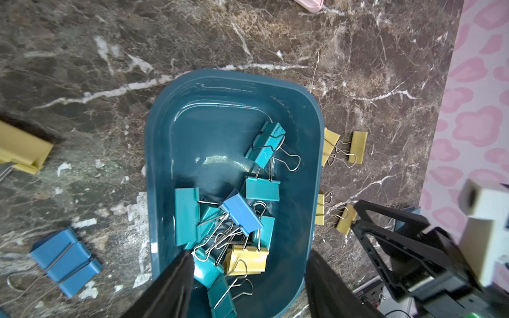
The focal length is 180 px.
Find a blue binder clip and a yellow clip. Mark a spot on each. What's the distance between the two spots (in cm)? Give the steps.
Blue binder clip: pixel (267, 142), depth ≈ 20.2 cm
Yellow clip: pixel (255, 259), depth ≈ 22.5 cm
Offset in the image plane ≈ 13.6 cm
Depth offset = 22.5 - 20.2 = 2.3 cm
Straight-line distance = √(offset in the image plane² + depth offset²) = √(13.6² + 2.3²) = 13.8 cm
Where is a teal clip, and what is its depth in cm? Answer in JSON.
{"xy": [207, 272], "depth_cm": 20.9}
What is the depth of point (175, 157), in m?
0.186
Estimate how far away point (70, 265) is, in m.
0.156
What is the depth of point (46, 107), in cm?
14.1
